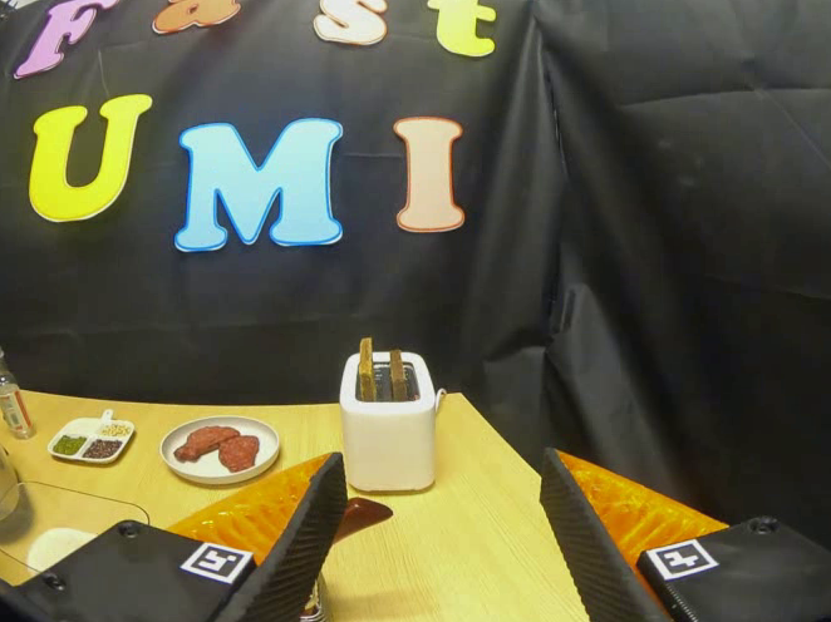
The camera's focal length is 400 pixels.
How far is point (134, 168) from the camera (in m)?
0.63
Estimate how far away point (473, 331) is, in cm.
102.4
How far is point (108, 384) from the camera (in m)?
0.65
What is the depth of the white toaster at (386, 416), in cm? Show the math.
Real span ≈ 11.6 cm
Edges: (342, 413), (436, 421)
Span in the image = √((436 − 342)² + (421 − 413)²) = 94 px
Depth = focal length × real span ÷ span in the image = 400 × 11.6 ÷ 94 = 49.4 cm
